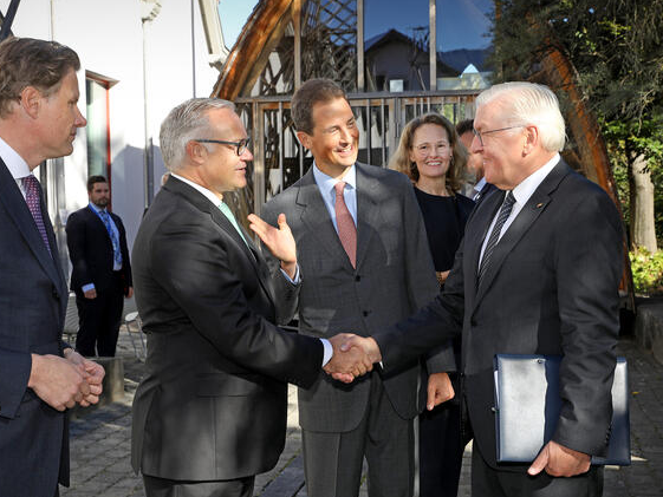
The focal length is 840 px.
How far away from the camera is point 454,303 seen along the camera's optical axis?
3.62 meters

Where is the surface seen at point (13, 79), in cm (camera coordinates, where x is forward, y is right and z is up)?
(244, -93, 49)

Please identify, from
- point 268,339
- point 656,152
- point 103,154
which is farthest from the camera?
point 656,152

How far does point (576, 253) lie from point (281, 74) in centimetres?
1278

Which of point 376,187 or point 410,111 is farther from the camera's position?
point 410,111

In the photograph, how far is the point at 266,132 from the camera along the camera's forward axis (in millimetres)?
14824

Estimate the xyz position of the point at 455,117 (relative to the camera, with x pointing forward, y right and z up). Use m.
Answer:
(14.13, 2.10, 2.22)

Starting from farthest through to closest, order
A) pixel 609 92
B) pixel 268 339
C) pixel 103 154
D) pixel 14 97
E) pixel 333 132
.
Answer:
pixel 103 154 > pixel 609 92 > pixel 333 132 > pixel 268 339 > pixel 14 97

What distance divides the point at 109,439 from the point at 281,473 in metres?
1.88

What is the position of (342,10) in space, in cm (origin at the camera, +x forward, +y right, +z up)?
(1469, 19, 420)

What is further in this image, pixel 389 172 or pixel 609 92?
pixel 609 92

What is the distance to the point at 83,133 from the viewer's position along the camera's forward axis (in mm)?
14302

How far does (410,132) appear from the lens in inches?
190

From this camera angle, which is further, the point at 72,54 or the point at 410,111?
the point at 410,111

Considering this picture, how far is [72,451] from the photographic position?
654 centimetres

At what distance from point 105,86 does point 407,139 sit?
480 inches

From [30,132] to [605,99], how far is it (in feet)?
32.1

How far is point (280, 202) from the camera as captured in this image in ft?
12.4

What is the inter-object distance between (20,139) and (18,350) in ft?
2.07

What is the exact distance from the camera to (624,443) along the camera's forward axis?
2700 millimetres

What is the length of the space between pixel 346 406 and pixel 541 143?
4.45ft

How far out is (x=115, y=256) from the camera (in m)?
9.57

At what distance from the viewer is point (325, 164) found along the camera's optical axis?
3.81 meters
